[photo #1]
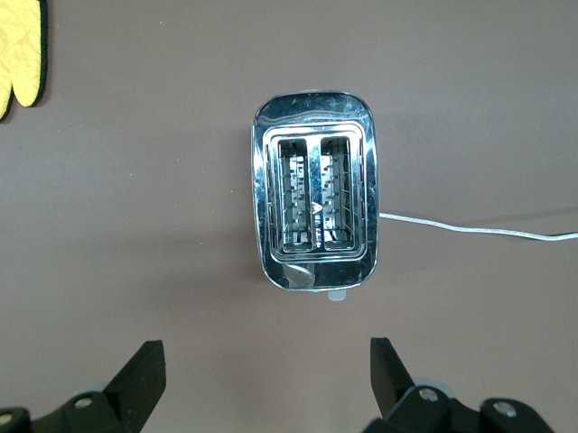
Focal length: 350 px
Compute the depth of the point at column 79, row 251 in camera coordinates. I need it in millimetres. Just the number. 636
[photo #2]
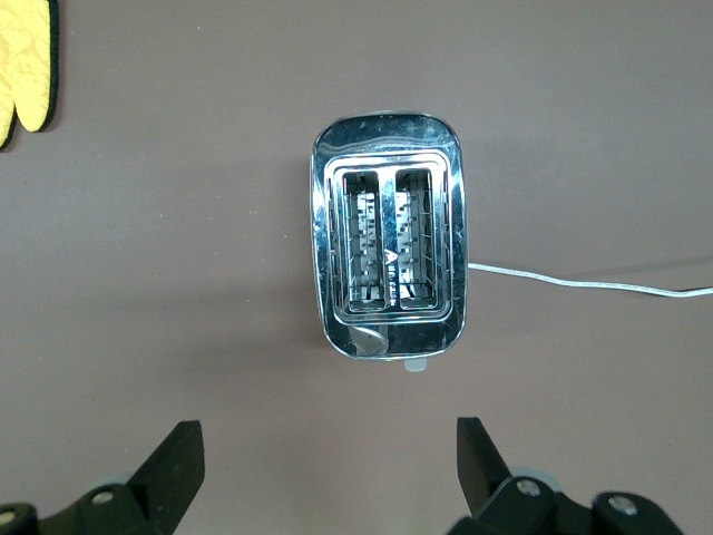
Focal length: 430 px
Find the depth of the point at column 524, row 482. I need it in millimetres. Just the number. 104
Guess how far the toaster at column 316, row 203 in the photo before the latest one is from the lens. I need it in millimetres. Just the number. 439
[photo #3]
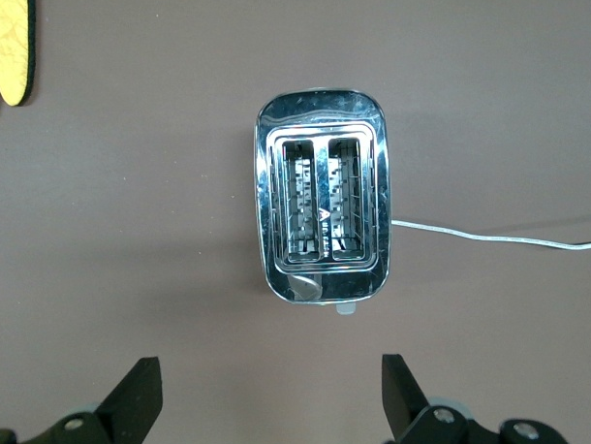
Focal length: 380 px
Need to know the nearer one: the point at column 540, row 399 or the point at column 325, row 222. point at column 325, row 222
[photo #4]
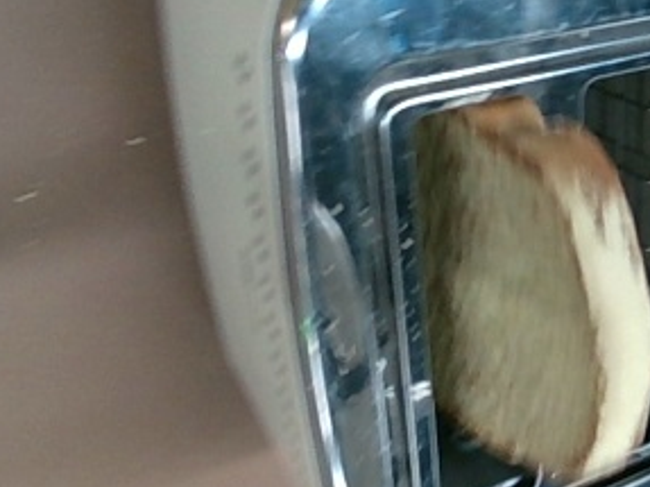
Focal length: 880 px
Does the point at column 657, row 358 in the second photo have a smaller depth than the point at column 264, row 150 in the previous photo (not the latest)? No.
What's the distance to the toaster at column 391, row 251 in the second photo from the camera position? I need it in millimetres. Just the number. 439
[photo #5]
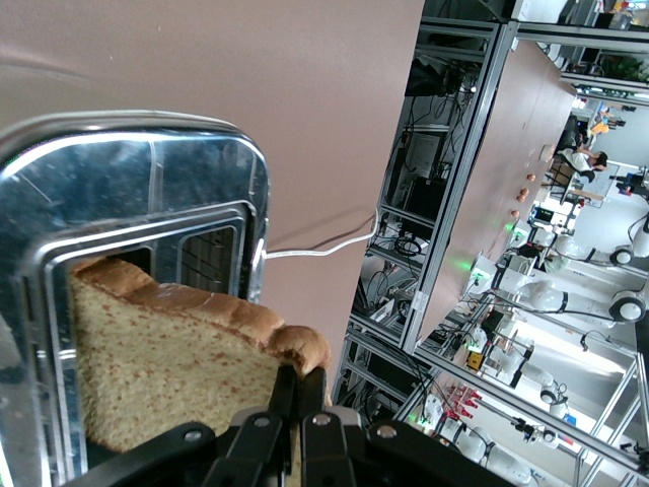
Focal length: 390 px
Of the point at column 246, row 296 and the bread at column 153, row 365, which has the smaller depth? bread at column 153, row 365
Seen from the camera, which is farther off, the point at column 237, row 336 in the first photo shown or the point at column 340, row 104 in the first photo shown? point at column 237, row 336 in the first photo shown
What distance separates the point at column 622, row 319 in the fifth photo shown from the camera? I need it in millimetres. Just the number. 1636
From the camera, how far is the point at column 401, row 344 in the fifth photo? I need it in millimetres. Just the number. 1556
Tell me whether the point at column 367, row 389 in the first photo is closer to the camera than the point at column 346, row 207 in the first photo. No.
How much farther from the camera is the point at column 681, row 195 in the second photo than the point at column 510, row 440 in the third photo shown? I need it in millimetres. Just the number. 497
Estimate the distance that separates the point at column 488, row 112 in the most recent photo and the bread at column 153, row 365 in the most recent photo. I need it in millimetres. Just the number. 1258
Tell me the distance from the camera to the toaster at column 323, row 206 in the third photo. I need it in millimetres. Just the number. 438
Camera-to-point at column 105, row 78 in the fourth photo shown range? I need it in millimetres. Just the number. 369
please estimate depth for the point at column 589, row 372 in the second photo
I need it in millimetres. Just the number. 625
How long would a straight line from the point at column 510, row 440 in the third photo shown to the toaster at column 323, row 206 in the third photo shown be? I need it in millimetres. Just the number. 354
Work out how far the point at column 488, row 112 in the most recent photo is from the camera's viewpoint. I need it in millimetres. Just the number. 1196
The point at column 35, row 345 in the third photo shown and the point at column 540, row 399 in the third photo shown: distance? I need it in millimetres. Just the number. 887
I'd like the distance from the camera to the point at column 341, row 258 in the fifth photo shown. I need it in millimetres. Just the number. 740
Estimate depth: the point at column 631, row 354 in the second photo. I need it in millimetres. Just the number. 619
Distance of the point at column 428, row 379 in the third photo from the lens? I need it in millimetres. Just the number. 639
